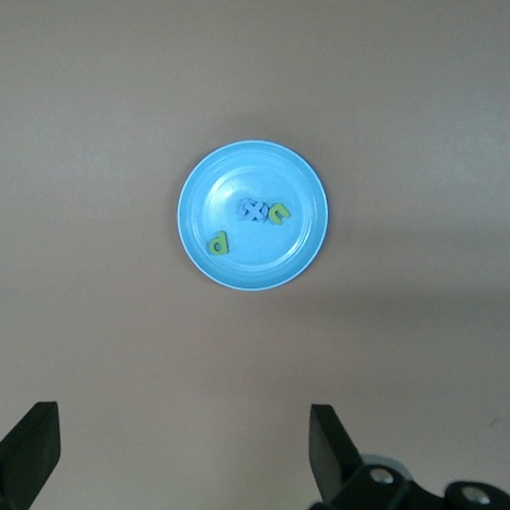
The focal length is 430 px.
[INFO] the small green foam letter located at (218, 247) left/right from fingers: 2.1 cm right
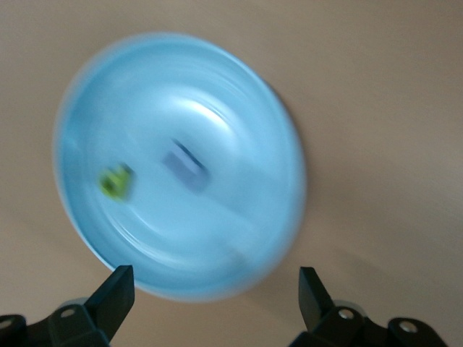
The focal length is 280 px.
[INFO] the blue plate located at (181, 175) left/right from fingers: 3.2 cm left
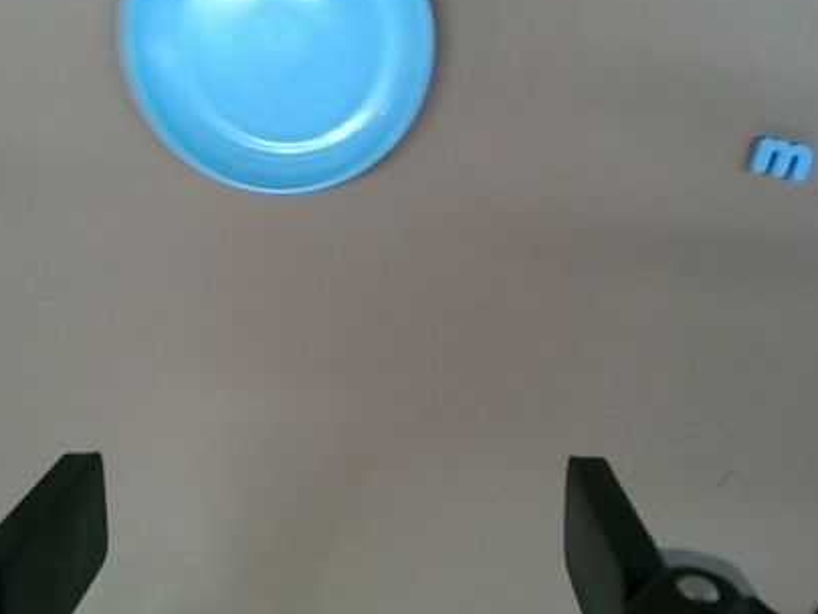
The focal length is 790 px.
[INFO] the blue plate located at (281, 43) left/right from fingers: 5.8 cm left
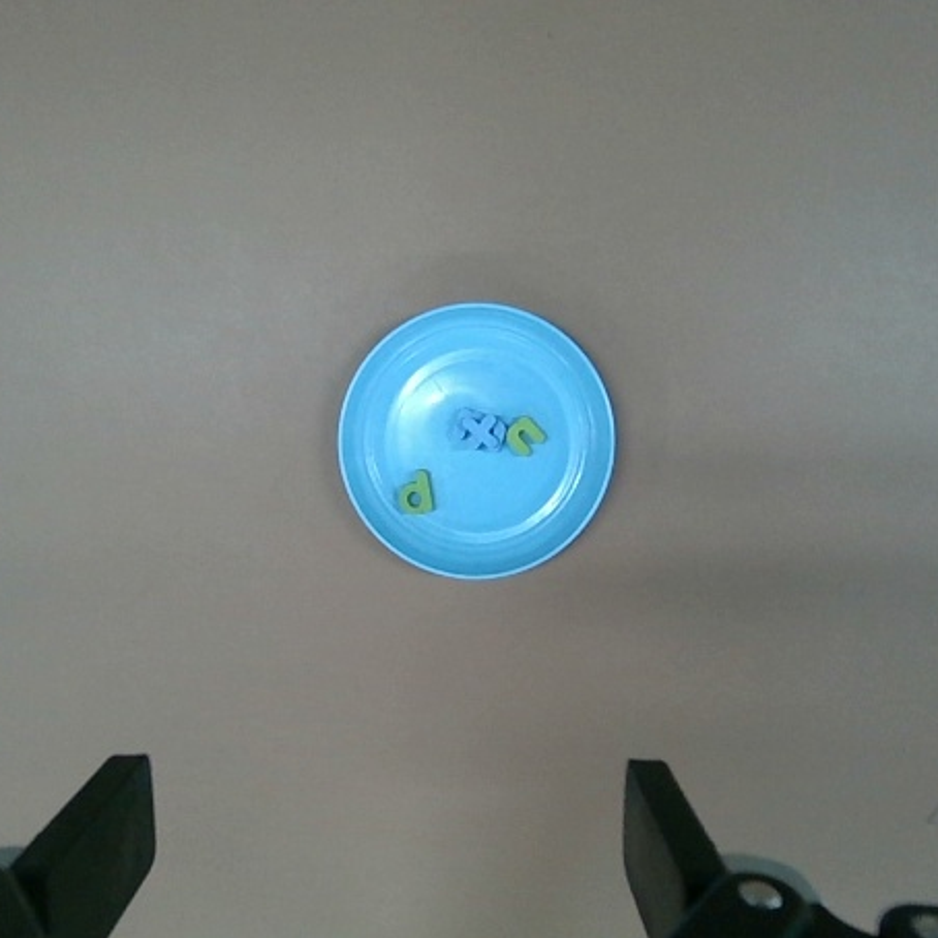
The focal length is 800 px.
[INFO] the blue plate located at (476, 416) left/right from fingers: 3.7 cm right
